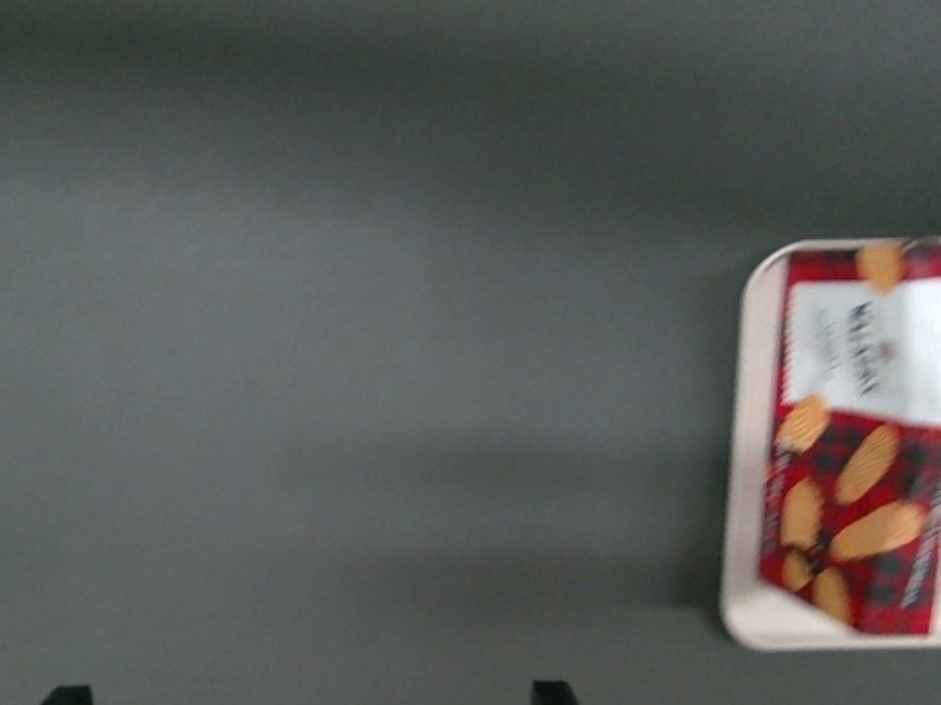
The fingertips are 0.321 m off the tabletop.
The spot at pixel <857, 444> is 0.071 m above the tabletop.
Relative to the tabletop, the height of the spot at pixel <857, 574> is 0.087 m.
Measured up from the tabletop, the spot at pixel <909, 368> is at 0.091 m.
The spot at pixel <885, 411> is 0.084 m above the tabletop.
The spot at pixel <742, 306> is 0.000 m above the tabletop.
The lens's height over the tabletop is 0.472 m.
